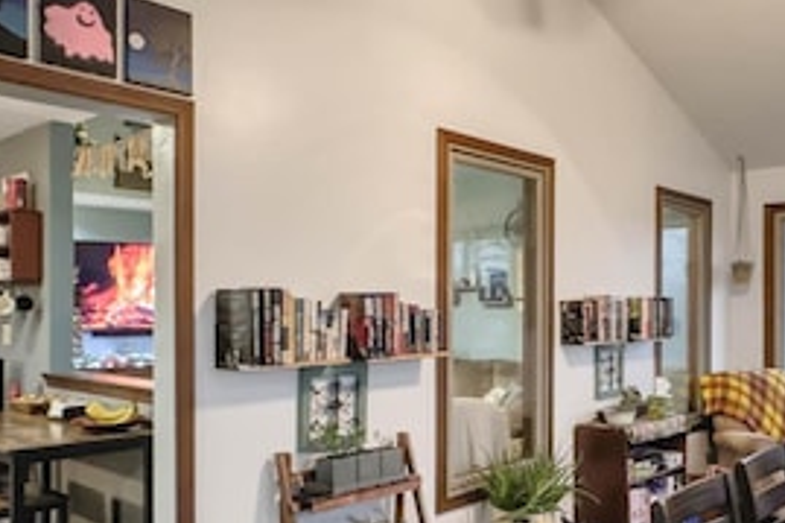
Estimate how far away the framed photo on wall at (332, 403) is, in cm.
281.6
